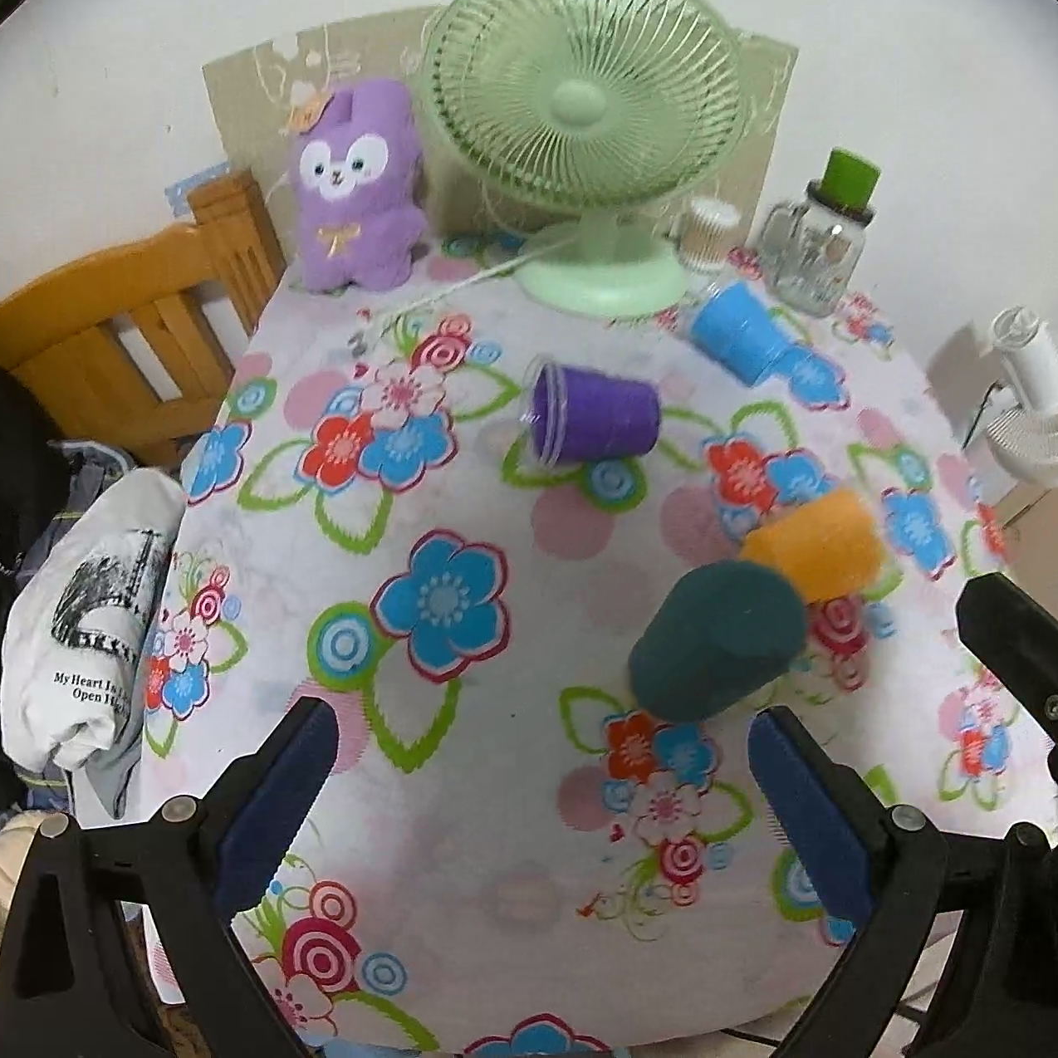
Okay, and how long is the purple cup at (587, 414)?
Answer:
Maybe 8.8 centimetres.
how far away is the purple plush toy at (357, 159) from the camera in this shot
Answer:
The purple plush toy at (357, 159) sits about 33.5 centimetres away.
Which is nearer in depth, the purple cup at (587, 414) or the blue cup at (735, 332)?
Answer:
That's the purple cup.
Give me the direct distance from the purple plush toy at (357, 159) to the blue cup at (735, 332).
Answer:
~36.9 centimetres
